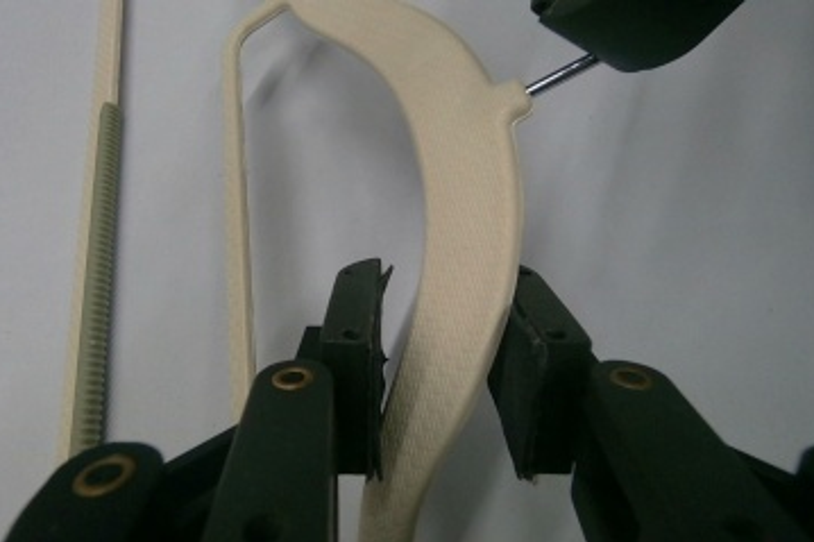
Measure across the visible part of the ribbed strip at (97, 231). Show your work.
True size: about 1.2 cm
Endpoints: (79, 230), (116, 233)
Apparent size = sqrt((116 - 79)^2 + (233 - 230)^2) = 37 px
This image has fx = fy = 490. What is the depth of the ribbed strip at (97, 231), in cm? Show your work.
Distance from the camera = focal length * true size / apparent size = 490 * 1.2 / 37 = 15.9 cm
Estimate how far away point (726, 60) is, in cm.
13.7
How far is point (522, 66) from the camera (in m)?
0.149
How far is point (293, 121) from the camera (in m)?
0.155
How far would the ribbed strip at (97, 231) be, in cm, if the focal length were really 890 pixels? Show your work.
Distance from the camera = focal length * true size / apparent size = 890 * 1.2 / 37 = 28.9 cm
